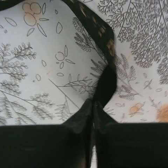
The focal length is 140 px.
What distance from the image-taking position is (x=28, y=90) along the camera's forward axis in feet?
0.45

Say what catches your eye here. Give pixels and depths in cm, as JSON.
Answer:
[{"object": "ribbon", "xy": [103, 38], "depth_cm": 12.2}]

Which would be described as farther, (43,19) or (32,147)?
(43,19)

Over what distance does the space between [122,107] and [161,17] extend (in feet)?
0.33

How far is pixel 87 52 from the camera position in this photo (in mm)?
128

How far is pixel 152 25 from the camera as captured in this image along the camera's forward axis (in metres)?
0.12

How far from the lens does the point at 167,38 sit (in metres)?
0.13

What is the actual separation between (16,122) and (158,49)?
170 millimetres

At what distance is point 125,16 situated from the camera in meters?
0.12

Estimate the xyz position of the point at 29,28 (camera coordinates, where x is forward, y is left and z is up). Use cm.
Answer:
(11.4, 4.4, 4.5)

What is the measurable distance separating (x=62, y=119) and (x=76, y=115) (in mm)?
70

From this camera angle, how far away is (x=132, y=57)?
0.14 metres

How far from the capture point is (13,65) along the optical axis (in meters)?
0.12

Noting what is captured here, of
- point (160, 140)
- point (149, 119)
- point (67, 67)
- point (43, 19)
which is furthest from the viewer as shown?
point (149, 119)

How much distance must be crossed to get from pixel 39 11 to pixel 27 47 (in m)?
0.03

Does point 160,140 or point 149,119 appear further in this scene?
point 149,119

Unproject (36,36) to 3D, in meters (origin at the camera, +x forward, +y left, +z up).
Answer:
(0.117, 0.040, 0.040)

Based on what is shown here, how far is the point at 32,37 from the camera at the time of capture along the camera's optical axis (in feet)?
0.38
